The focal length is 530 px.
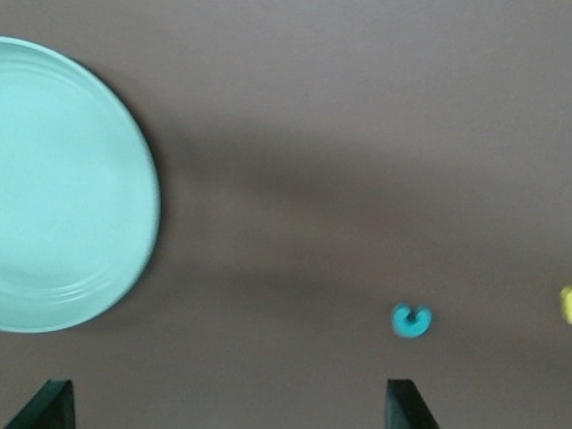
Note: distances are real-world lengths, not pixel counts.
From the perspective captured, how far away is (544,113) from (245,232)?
206 millimetres

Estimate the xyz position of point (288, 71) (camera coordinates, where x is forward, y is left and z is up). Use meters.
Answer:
(0.332, -0.001, 0.091)

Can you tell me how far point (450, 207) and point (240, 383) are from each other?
0.20 m

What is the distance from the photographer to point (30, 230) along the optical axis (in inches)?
14.25

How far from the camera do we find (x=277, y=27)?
324mm

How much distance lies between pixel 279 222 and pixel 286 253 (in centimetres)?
2.3

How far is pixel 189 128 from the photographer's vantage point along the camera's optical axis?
343 mm

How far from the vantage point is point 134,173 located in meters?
0.34

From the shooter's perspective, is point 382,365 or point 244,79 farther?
point 382,365

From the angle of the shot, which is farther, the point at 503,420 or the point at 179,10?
the point at 503,420

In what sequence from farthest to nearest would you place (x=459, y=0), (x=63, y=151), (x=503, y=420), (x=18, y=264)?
(x=503, y=420) → (x=18, y=264) → (x=63, y=151) → (x=459, y=0)

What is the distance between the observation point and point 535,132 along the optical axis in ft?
1.11

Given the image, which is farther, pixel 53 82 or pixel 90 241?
pixel 90 241

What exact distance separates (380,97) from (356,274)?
0.398ft

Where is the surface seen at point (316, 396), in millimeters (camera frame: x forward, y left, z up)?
(398, -22, -135)

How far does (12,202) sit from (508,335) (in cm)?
35.8

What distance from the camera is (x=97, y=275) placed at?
0.36 m

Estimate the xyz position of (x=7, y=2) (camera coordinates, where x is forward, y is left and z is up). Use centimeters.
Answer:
(32.3, 17.8, 13.6)

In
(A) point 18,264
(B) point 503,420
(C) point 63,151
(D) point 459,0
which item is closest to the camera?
(D) point 459,0

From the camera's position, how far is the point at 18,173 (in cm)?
35.1

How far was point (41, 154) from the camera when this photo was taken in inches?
13.65

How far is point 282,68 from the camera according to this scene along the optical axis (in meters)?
0.33

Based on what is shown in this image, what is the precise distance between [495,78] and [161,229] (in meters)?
0.24
